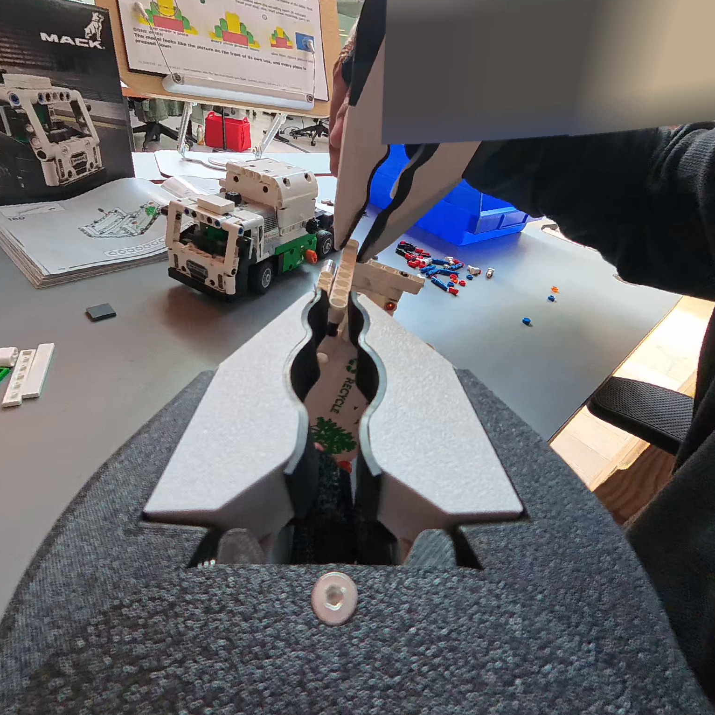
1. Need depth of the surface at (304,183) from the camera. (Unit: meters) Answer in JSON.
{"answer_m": 0.328}
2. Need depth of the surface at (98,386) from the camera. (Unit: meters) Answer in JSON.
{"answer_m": 0.226}
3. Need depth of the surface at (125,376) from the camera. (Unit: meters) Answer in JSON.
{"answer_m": 0.236}
